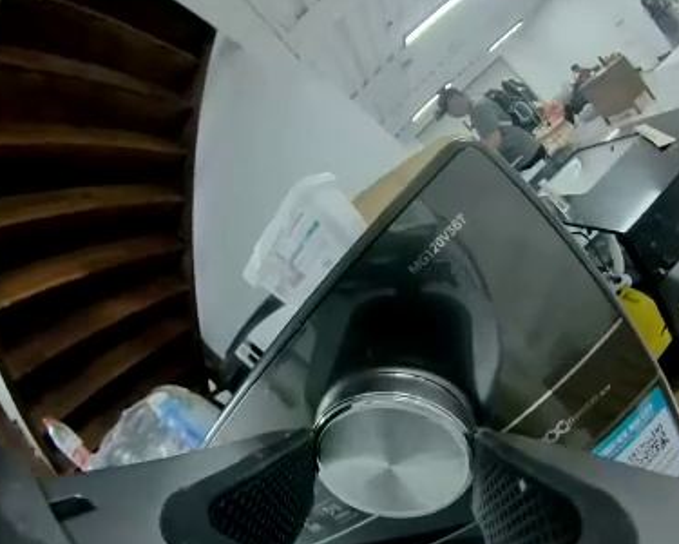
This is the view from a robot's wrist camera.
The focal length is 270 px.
[request] depth from camera for the dial at 395,456
Give it in centimeters.
[reply] 7.8 centimeters.
[request] How far does the camera sit from the point at 286,280 (centimeters)?
[reply] 32.9 centimeters.
[request] Give the depth of the point at 399,276 relative to the camera. Give it in centimeters.
[reply] 9.0 centimeters.
[request] Estimate the camera's range to the point at 440,318. Give it in centimeters.
[reply] 8.7 centimeters.
[request] Tell me the distance from the viewpoint to the point at 169,109. Give it in centimeters.
[reply] 134.8 centimeters.
[request] Which object, the point at 140,372 or the point at 571,372, has more distance to the camera?
[reply] The point at 140,372.
